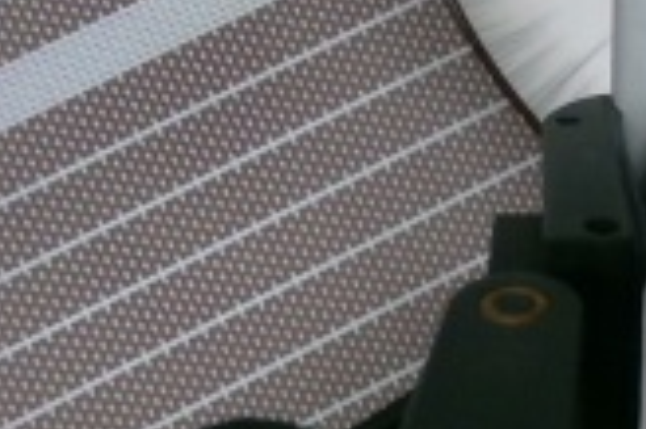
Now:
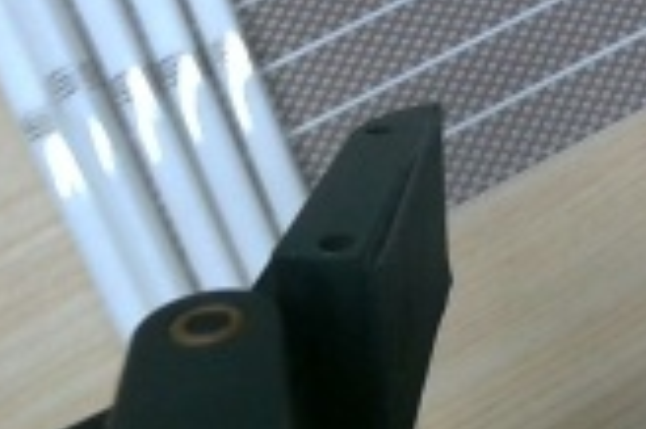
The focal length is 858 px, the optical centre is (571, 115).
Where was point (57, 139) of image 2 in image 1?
out of view
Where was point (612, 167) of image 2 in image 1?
out of view
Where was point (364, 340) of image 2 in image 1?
on the gripper
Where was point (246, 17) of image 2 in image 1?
out of view
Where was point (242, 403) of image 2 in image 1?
on the gripper
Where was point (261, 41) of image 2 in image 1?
out of view
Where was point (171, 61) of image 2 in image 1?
out of view
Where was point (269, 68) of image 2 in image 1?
out of view
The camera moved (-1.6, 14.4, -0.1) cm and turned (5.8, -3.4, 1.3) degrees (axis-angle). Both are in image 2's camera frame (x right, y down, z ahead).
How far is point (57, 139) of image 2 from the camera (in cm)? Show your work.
Same point in image 1: out of view, so can't triangulate
Depth by eye ≈ 14.5 cm
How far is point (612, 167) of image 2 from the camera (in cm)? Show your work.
Same point in image 1: out of view, so can't triangulate
Depth by eye ≈ 15.4 cm
